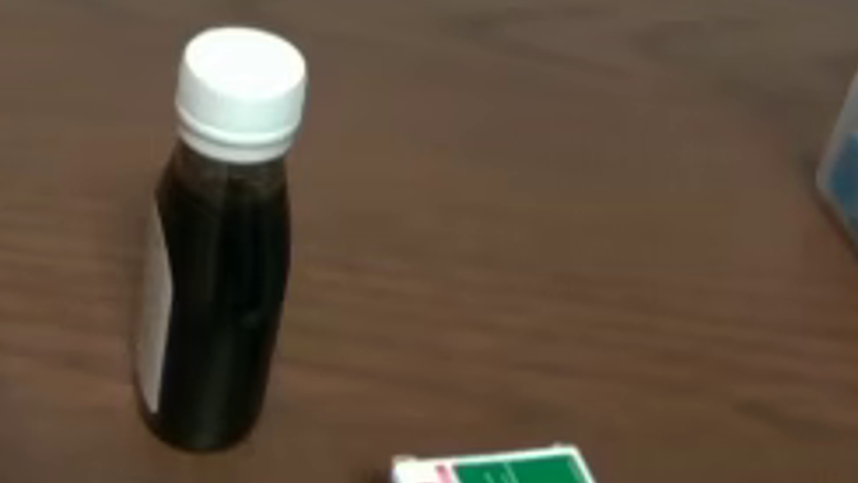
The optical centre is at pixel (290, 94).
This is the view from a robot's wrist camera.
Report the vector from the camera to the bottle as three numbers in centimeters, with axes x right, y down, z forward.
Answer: (-1.7, 3.8, 27.6)
